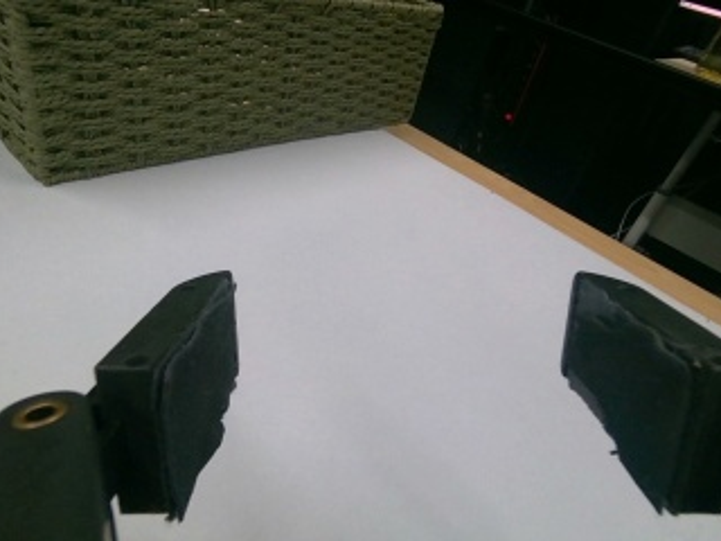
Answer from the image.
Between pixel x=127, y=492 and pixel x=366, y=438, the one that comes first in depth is pixel x=127, y=492.
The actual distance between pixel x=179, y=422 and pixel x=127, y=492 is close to 1.2 cm.
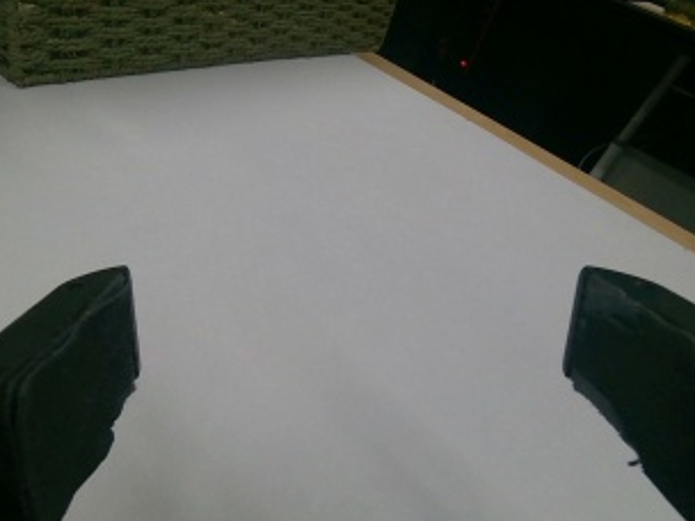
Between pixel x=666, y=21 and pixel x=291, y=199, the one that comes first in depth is pixel x=291, y=199.
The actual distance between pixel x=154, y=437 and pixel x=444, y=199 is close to 23.9 cm.
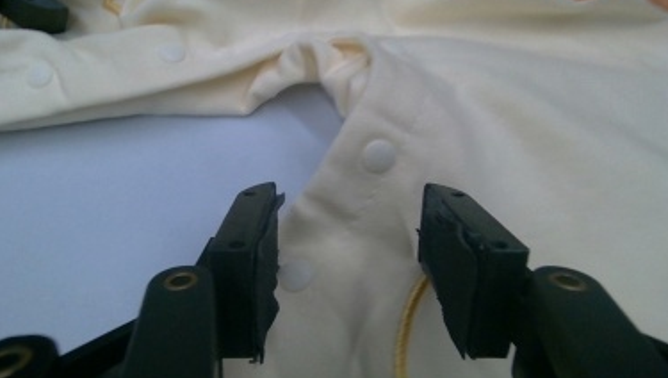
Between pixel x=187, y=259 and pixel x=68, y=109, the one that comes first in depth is pixel x=187, y=259.
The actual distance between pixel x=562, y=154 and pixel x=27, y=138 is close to 18.7 cm.
